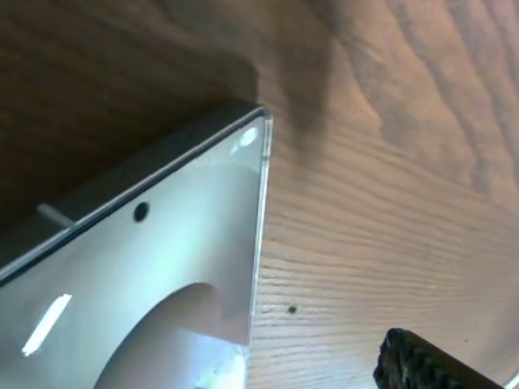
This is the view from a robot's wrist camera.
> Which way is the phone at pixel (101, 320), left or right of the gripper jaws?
Left for the phone at pixel (101, 320).
